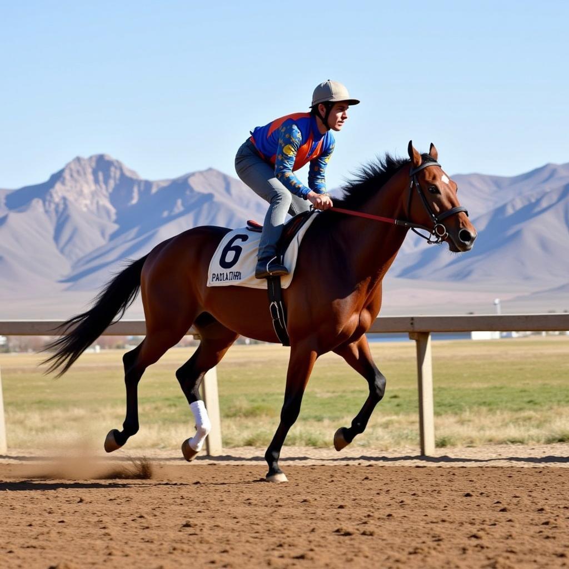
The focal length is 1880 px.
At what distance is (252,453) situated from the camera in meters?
17.3

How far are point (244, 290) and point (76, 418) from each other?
13.1 meters

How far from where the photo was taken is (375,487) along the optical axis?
12.5 m

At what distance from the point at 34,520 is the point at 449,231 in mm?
3424

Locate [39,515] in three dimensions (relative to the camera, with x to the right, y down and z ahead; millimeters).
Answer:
(-1412, 1335, 10822)

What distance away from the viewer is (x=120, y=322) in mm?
17416

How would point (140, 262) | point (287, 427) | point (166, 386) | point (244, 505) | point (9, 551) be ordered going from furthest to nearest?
point (166, 386)
point (140, 262)
point (287, 427)
point (244, 505)
point (9, 551)

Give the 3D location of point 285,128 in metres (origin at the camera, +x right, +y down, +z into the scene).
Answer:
(0.01, -1.12, 13.40)

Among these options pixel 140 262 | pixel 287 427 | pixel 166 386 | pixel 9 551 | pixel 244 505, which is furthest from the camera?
pixel 166 386

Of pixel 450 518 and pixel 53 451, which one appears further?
pixel 53 451

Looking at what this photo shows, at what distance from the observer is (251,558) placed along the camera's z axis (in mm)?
8262

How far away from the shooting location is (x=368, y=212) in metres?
13.2

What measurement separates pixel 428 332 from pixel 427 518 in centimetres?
609

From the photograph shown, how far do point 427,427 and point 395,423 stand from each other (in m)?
8.06

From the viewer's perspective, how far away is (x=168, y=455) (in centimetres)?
1765

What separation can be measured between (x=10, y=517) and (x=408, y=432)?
9.40 m

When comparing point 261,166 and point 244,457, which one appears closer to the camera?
point 261,166

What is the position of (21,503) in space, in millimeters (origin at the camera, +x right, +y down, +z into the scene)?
(-1651, 1378, 11798)

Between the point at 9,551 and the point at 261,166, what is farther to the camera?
the point at 261,166

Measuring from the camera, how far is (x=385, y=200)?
43.0 ft

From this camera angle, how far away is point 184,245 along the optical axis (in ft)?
49.1

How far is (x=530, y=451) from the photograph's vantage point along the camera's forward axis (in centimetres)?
1606

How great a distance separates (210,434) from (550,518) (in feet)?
24.5
